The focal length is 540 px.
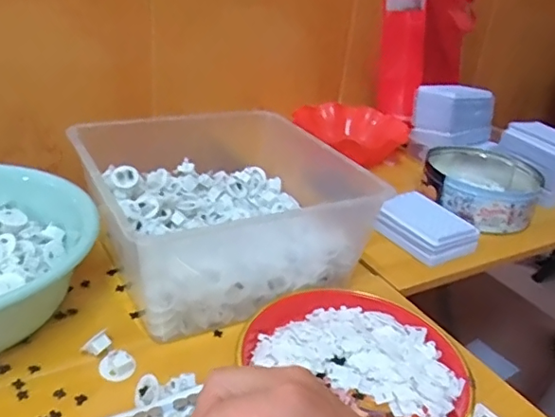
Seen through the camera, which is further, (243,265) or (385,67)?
(385,67)

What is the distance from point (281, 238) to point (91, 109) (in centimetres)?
52.0

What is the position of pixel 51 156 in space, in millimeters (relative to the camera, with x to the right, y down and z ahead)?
(-402, -92, 953)

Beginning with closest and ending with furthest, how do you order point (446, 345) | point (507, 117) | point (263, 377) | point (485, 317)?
point (263, 377), point (446, 345), point (485, 317), point (507, 117)

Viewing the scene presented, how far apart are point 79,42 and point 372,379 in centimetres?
70.4

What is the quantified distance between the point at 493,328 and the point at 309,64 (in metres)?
0.942

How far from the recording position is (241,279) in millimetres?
595

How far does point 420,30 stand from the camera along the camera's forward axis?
99.7cm

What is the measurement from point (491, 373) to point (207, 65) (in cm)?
68.4

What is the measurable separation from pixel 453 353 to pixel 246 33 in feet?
2.124

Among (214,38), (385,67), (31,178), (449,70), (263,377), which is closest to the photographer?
(263,377)

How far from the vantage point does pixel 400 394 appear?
501mm

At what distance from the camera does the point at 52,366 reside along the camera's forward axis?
49.8 cm

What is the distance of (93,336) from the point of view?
518 mm

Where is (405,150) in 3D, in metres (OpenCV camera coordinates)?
(0.253, -0.115, 1.058)

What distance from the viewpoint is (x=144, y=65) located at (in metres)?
0.936

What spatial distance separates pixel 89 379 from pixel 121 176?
26.6 cm

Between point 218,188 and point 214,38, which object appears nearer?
point 218,188

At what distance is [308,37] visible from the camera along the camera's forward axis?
3.311 feet

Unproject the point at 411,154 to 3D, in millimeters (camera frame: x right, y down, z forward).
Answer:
(262, -107, 1048)

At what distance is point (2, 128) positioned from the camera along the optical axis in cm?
90.5

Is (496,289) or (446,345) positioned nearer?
(446,345)

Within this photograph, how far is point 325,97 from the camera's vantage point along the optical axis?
111.1 centimetres
